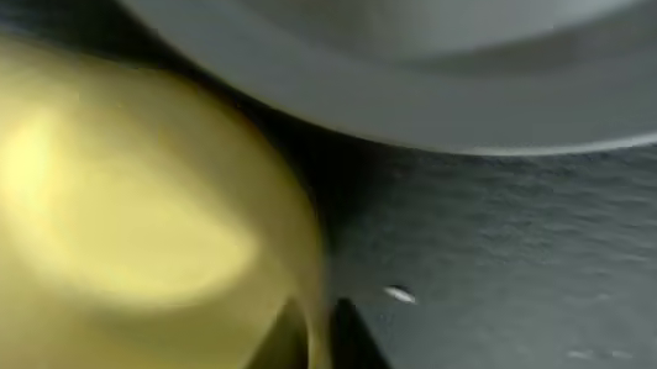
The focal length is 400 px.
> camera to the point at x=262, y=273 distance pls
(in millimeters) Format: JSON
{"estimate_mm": 116}
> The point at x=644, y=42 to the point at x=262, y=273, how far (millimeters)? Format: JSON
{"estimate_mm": 100}
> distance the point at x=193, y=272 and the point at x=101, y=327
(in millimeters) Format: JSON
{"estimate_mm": 39}
